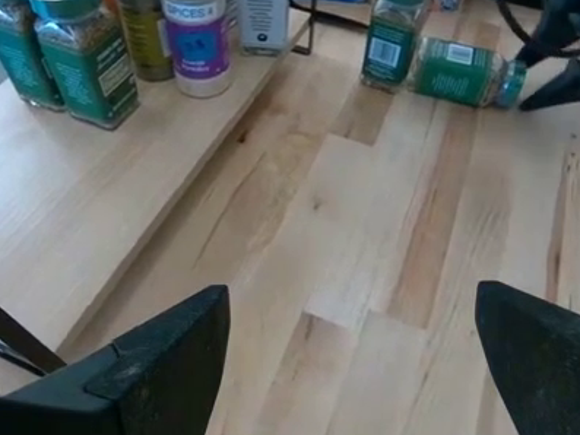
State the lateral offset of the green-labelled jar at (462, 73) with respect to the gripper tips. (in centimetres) Should be 14.2 cm right.
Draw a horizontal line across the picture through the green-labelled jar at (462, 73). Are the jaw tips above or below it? The jaw tips appear below the green-labelled jar at (462, 73) in the picture.
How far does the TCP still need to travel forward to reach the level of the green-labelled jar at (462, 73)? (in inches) Approx. 15.1 in.
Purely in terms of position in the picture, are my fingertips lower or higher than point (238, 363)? In the picture, the fingertips appear higher than point (238, 363).
